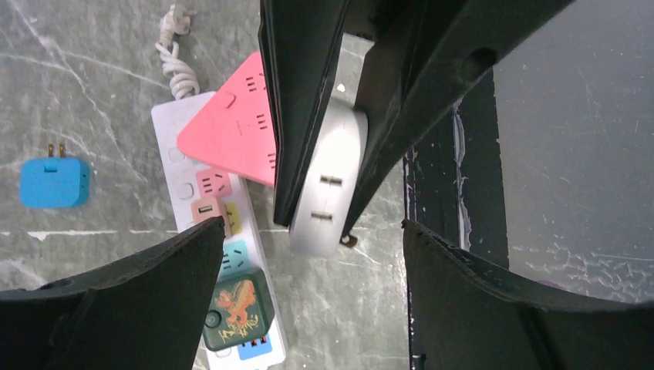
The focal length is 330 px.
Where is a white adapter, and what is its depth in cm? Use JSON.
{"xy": [330, 181], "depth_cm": 10.6}
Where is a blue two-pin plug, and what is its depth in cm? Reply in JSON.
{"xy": [55, 177], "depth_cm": 36.6}
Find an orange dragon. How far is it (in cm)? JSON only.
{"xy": [237, 300], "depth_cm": 28.9}
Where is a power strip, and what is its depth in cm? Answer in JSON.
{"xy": [191, 177], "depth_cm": 35.8}
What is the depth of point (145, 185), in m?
0.385
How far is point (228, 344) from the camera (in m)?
0.284
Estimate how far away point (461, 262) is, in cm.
9.5
